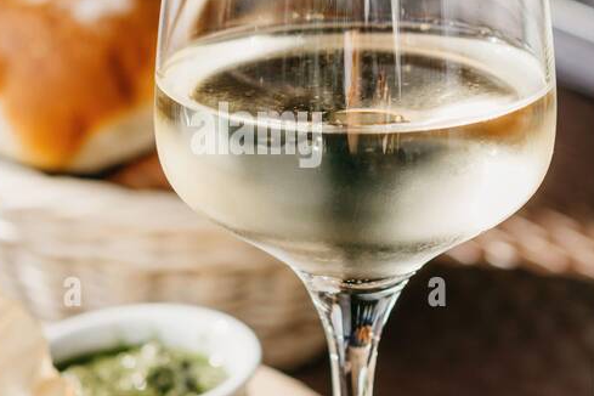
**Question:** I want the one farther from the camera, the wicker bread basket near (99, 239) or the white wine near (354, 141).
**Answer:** wicker bread basket

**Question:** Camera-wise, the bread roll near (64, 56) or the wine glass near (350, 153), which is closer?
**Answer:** wine glass

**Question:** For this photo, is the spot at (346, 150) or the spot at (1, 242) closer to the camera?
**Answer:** spot at (346, 150)

